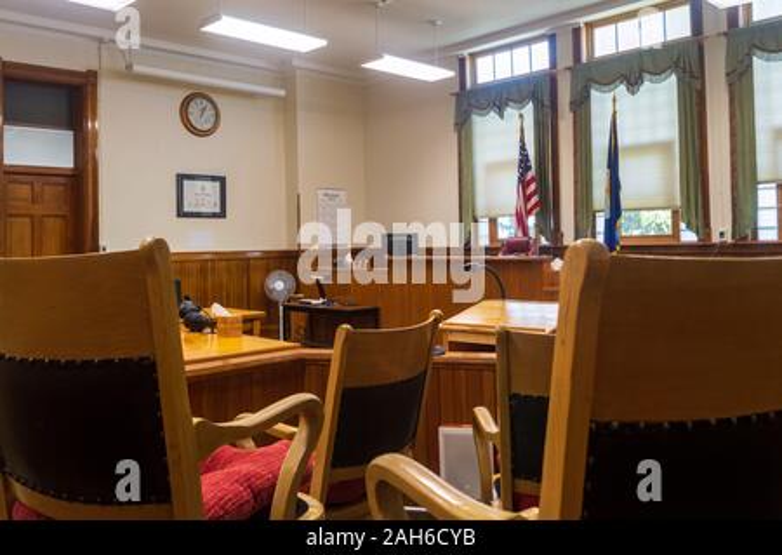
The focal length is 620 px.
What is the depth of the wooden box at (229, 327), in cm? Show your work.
Edge pixels: (215, 325), (243, 325)
True span ≈ 11.3 cm
Span in pixels = 243 - 215 = 28 px
Depth = focal length × true span / span in pixels = 620 × 11.3 / 28 = 250.2 cm
